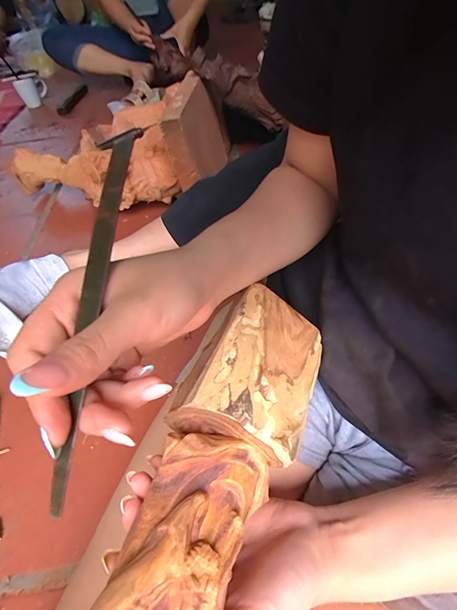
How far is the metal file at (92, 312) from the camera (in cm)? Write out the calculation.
Edge pixels: (132, 129), (51, 517)
Real size ≈ 19.9 cm
Size in the image = √((132 - 51)² + (517 - 129)²) = 396 px
Focal length ≈ 330 px
Distance = focal length × real size / size in the image = 330 × 19.9 / 396 = 16.6 cm
